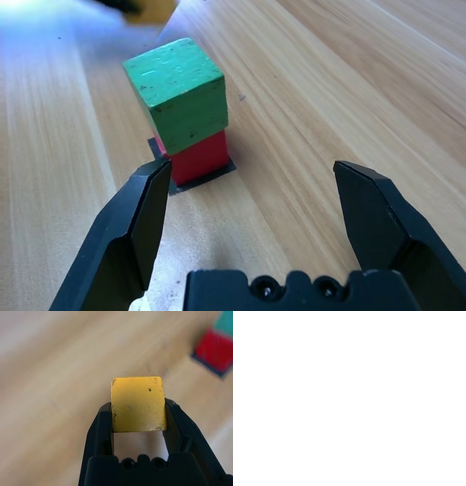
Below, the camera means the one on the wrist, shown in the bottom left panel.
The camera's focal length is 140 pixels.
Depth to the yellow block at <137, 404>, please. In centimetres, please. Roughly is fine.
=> 10 cm
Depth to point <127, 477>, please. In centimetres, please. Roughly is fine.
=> 5 cm
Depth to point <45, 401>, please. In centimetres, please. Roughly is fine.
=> 19 cm
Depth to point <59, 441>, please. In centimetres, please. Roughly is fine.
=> 17 cm
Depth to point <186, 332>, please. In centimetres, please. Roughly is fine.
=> 21 cm
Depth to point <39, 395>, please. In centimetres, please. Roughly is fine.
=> 20 cm
